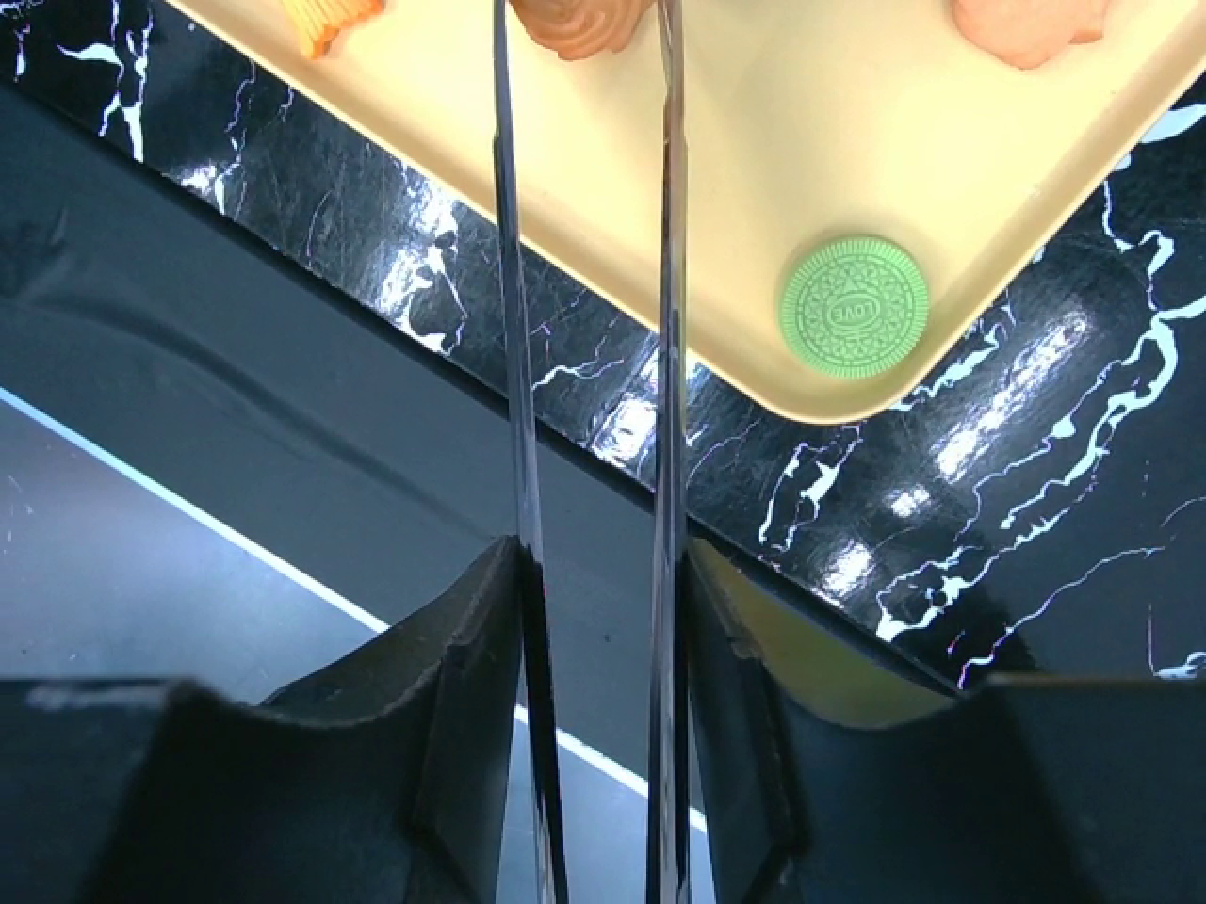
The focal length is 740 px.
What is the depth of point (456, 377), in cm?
27.6
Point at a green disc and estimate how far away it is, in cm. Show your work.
Location: (856, 300)
Edges: (781, 307), (926, 307)
Apparent size = 926 - 781 = 145 px
Physical size ≈ 4.4 cm
Depth = focal length · physical size / apparent size = 740 · 4.4 / 145 = 22.5 cm
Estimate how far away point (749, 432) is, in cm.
26.5
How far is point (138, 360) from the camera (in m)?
0.296
